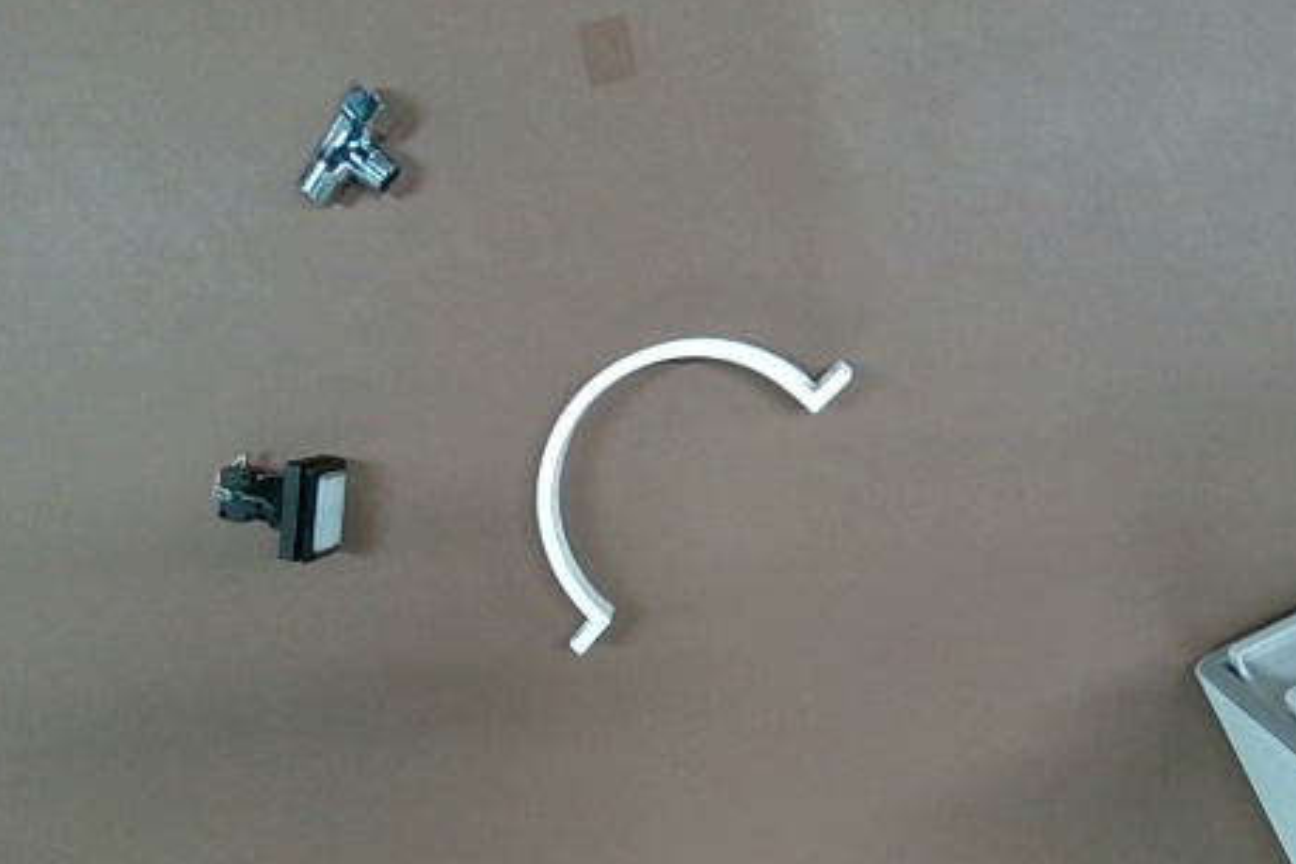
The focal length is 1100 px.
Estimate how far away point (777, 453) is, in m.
0.56
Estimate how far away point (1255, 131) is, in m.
0.52
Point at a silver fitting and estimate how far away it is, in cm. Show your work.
Location: (351, 156)
Endpoints: (325, 136), (397, 176)
Span in the image = √((397 − 325)² + (176 − 136)²) = 82 px
Physical span ≈ 3.8 cm
Distance = focal length × physical span / span in the image = 1100 × 3.8 / 82 = 51.0 cm
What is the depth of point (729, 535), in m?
0.56
